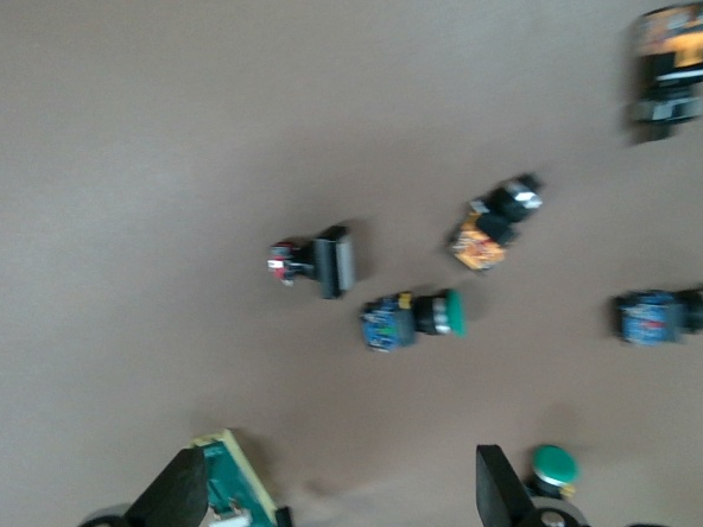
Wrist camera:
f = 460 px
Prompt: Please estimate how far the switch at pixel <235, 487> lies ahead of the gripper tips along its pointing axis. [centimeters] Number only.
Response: 26.0

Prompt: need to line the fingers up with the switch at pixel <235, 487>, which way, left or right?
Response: left

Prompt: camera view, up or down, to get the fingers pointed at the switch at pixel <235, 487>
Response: down

